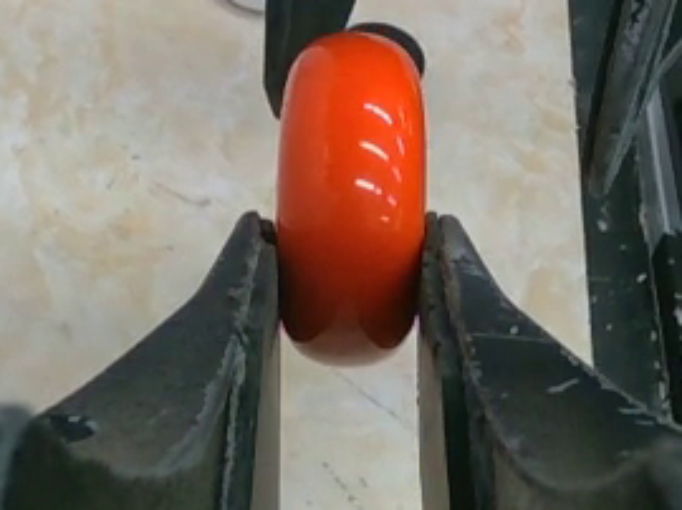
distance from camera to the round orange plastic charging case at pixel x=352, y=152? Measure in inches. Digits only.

5.0

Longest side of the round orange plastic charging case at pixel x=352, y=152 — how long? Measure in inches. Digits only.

1.8

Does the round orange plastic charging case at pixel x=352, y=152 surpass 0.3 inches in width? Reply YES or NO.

YES.

